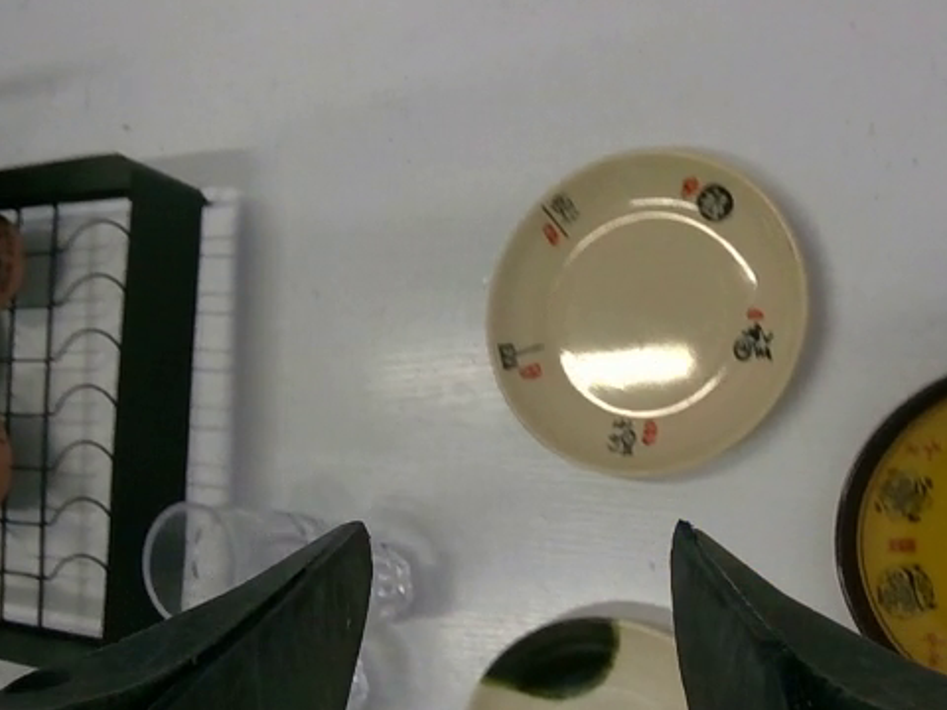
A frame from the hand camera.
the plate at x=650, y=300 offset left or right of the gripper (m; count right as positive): 0.054
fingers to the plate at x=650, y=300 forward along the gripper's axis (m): 0.210
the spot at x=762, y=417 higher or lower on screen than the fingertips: higher
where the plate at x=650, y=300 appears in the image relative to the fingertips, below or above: above
